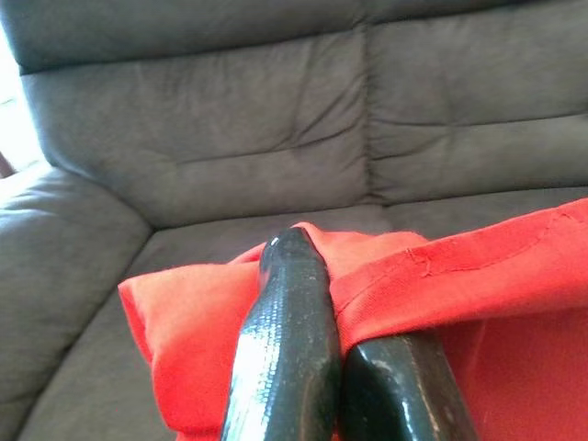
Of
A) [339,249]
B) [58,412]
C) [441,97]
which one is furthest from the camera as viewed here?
[441,97]

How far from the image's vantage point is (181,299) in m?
0.093

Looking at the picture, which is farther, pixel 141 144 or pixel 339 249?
pixel 141 144

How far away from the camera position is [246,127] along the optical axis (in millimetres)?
681

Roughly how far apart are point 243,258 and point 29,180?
0.820 metres

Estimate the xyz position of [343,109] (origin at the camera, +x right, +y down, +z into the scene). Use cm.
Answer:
(8.4, -20.0, 68.1)

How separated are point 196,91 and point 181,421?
0.670 metres

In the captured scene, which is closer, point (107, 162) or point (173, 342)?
point (173, 342)

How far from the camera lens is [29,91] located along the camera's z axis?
718 mm

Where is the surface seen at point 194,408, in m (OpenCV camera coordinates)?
(-0.022, 0.041, 0.081)

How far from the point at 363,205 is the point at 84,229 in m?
0.500

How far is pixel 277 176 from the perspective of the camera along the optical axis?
701 millimetres

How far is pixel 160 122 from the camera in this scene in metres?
0.682

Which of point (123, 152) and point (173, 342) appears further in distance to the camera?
point (123, 152)

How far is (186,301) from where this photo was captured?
9.3cm

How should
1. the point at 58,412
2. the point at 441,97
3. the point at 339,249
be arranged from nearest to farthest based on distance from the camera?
1. the point at 339,249
2. the point at 58,412
3. the point at 441,97

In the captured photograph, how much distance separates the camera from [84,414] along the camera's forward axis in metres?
0.422

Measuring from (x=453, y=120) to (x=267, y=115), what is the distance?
0.330 metres

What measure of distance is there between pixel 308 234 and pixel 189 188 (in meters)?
0.657

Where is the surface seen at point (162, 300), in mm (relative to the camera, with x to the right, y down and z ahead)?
(-34, 21, 95)

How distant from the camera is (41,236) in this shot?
22.72 inches

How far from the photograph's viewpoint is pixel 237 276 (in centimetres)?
9.5
